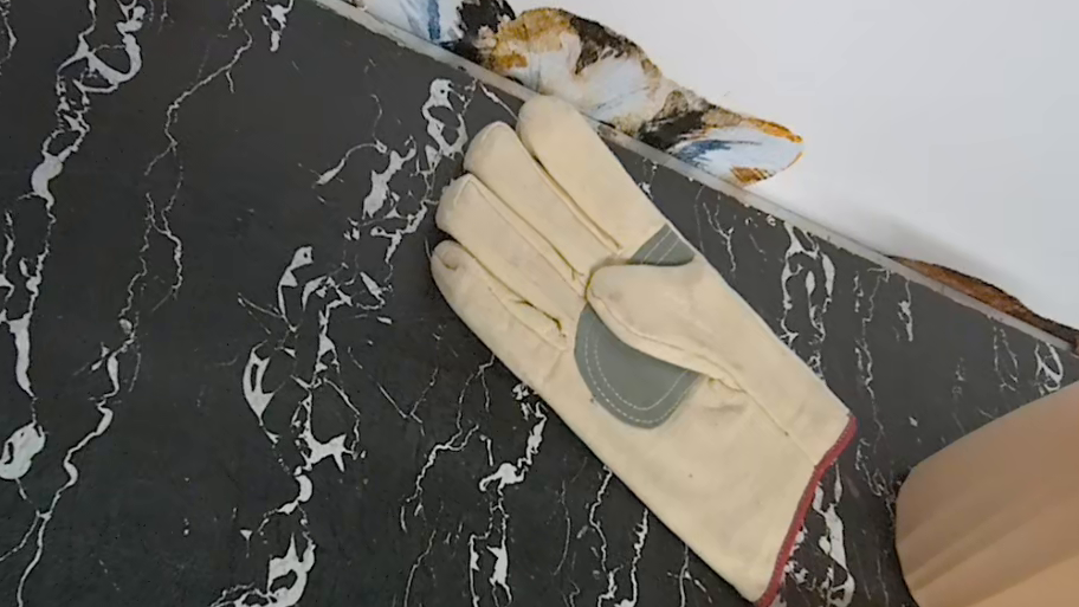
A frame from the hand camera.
Work out how far the cream work glove is from the camera's viewpoint.
Answer:
0.396 m
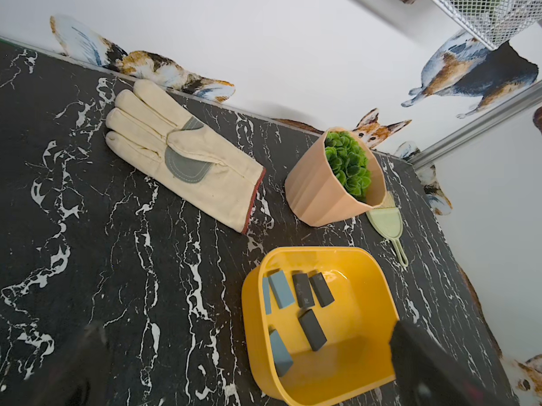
Work out how far the blue eraser at (278, 279) is from the camera's viewpoint.
Answer:
0.424 m
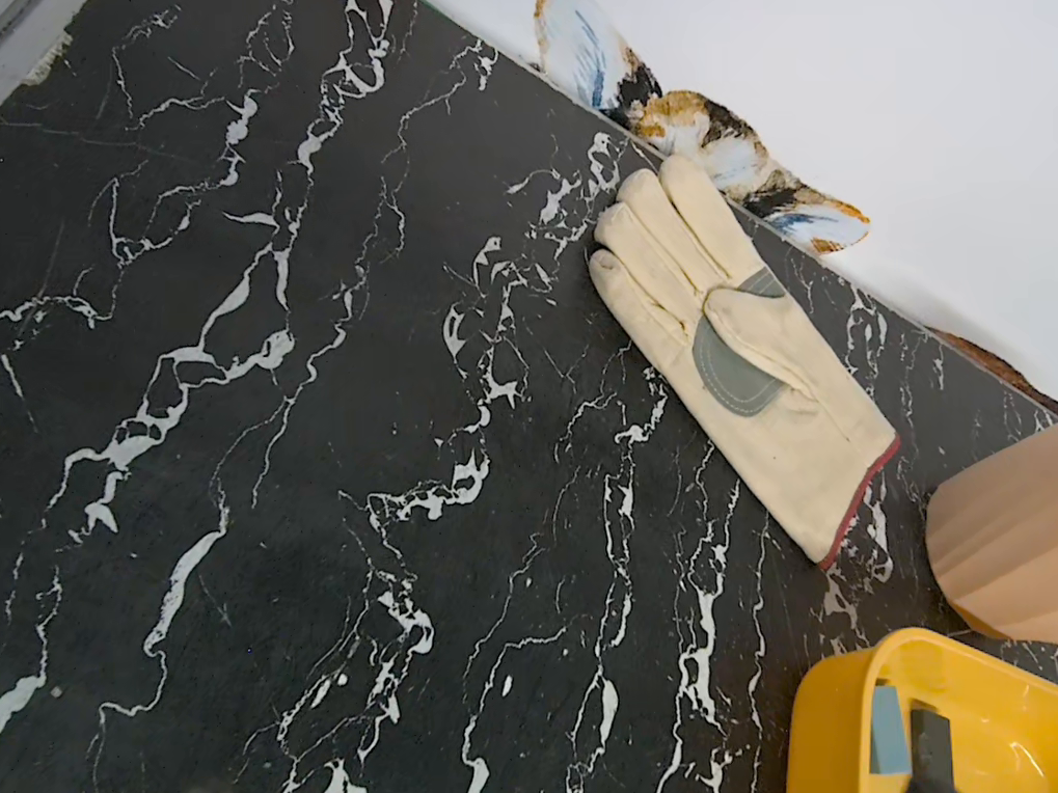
Work out how far the cream work glove is from the camera's viewpoint.
Answer:
0.442 m
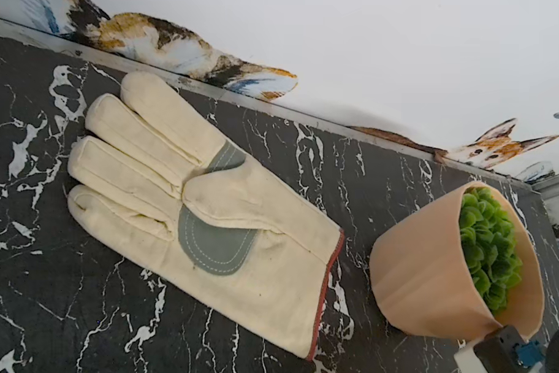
Work out how far the cream work glove is from the camera's viewpoint.
Answer:
0.324 m
